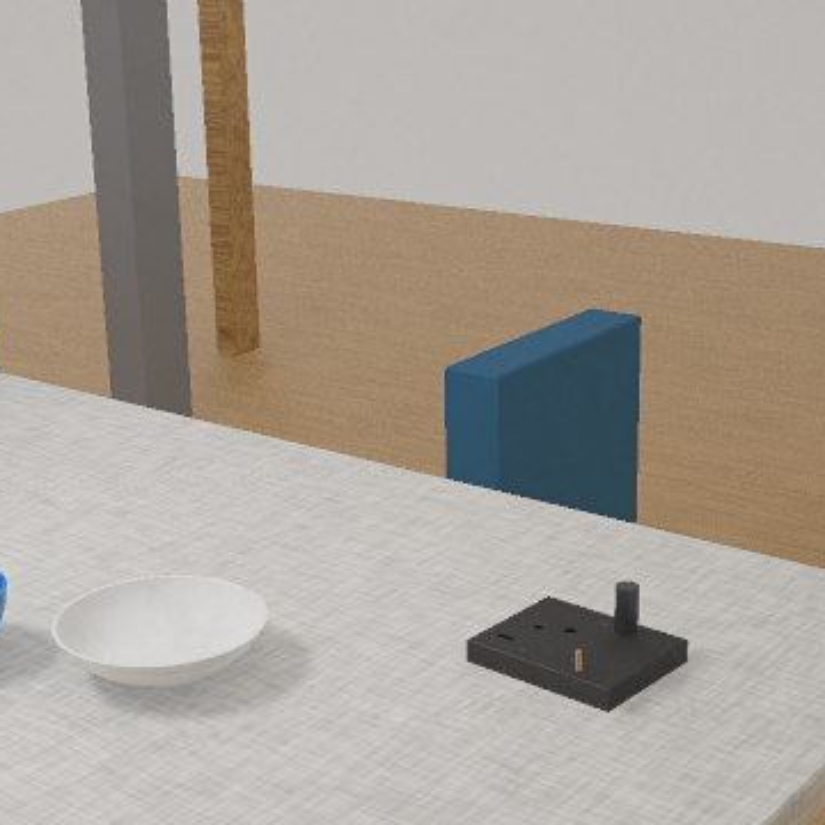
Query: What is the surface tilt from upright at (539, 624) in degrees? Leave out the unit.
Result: 90
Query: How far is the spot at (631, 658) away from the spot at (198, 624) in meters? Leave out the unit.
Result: 0.312
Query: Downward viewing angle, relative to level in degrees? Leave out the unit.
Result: 18
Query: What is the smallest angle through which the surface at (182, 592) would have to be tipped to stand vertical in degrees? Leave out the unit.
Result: 37
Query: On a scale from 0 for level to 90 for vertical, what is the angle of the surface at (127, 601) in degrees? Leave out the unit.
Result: 50
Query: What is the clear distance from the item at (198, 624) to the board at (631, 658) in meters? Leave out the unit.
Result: 0.139
